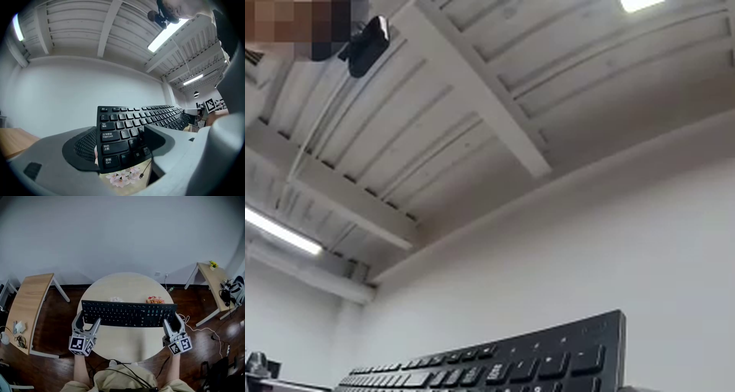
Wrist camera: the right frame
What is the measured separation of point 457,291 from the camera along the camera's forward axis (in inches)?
75.77

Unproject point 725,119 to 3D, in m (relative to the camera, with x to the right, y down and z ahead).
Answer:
(1.443, -0.609, 1.160)

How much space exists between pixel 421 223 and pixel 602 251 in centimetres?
212.9

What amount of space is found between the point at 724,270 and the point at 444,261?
7.148 feet

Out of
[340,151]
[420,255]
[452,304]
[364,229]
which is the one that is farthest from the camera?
[364,229]

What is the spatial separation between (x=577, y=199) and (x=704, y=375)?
1.295 m

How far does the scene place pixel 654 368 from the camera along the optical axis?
718 millimetres

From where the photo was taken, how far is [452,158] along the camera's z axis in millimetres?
2227

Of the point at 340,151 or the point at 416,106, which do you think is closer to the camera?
the point at 416,106

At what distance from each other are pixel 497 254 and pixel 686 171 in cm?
142.3

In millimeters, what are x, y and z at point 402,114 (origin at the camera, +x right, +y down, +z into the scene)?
(-677, -632, 1961)

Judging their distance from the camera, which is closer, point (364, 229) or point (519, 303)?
point (519, 303)

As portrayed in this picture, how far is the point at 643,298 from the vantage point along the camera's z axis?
37.37 inches

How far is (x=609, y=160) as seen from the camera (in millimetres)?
1567

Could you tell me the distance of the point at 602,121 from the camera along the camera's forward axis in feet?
5.865

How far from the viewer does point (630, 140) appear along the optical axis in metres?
1.517

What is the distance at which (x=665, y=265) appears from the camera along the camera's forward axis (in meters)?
0.966

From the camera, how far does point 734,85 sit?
1210 millimetres

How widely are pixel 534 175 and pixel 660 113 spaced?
1.026 m

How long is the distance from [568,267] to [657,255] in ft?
1.731

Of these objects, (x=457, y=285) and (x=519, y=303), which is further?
(x=457, y=285)

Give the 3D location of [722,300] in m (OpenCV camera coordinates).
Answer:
(0.994, 0.399, 0.687)

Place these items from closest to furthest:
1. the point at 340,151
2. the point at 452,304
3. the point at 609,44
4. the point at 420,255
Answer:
the point at 609,44 < the point at 452,304 < the point at 340,151 < the point at 420,255
